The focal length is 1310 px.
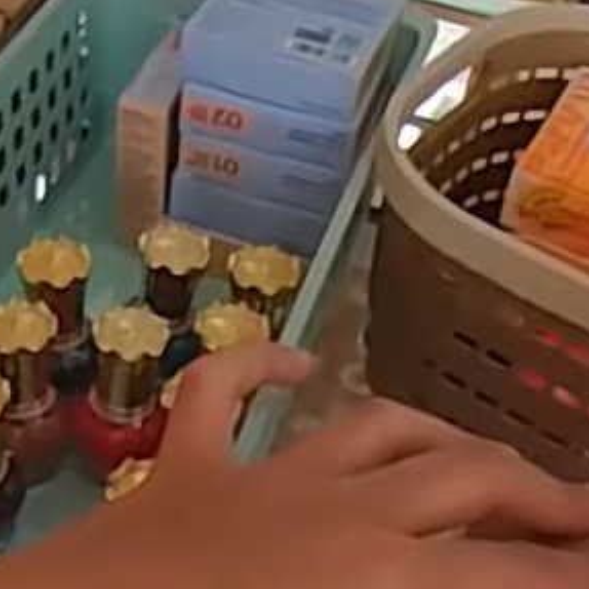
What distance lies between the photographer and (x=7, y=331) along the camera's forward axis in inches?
14.78

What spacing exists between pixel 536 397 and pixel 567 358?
2.3cm

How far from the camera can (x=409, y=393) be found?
42.9 cm

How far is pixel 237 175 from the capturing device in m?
0.467

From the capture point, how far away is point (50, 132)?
48.6 centimetres

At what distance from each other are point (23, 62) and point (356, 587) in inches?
10.37

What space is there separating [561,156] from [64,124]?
186 millimetres

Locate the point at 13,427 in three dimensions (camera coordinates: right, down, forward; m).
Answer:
(-0.084, 0.040, 0.388)

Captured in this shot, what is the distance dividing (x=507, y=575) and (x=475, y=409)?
0.467ft

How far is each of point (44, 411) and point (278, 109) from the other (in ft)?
0.436

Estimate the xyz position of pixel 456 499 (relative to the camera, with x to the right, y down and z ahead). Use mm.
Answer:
(35, 44, 289)

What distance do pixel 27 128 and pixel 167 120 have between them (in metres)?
0.052

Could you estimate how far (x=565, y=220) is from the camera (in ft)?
1.459

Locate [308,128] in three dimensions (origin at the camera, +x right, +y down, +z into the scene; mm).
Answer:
(5, -57, 449)

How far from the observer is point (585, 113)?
1.523 feet

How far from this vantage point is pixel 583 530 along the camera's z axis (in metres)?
0.314

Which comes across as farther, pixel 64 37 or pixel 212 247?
pixel 64 37

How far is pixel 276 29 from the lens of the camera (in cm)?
44.7

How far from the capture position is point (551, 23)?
1.548 feet
